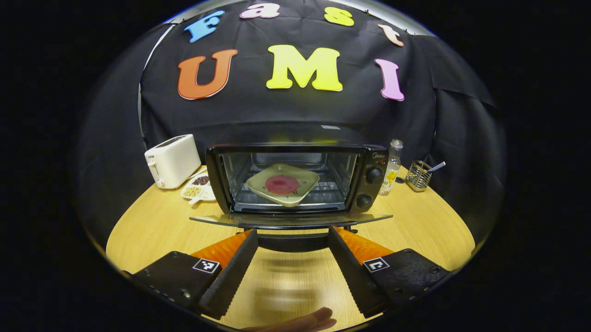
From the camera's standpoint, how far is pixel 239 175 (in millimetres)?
327

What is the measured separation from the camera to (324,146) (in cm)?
22.2

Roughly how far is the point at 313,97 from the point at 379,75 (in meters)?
0.374

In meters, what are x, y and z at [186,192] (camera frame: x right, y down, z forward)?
(-0.319, 0.081, 0.353)

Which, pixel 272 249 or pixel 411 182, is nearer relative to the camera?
pixel 272 249

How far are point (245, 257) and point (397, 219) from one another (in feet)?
1.156

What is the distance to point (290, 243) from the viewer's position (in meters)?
0.134

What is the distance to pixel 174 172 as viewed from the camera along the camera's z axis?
14.25 inches

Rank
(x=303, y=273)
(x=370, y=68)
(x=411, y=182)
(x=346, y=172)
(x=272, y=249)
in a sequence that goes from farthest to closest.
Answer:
(x=370, y=68), (x=411, y=182), (x=346, y=172), (x=303, y=273), (x=272, y=249)

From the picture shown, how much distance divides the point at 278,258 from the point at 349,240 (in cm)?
16.8

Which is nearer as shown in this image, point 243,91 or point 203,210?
point 203,210

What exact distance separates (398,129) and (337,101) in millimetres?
363

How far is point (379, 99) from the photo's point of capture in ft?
1.700

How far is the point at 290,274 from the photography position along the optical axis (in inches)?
7.22

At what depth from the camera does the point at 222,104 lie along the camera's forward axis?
19.69 inches

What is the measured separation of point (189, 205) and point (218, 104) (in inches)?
17.79

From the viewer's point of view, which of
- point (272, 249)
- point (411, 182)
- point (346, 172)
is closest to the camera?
point (272, 249)

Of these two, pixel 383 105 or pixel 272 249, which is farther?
pixel 383 105

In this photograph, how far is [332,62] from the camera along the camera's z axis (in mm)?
451

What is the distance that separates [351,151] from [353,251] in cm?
17.8

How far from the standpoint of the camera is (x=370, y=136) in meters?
0.592

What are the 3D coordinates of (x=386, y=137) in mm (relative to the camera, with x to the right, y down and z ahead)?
(451, -171, 597)

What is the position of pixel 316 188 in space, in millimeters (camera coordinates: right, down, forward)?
(56, 55, 349)
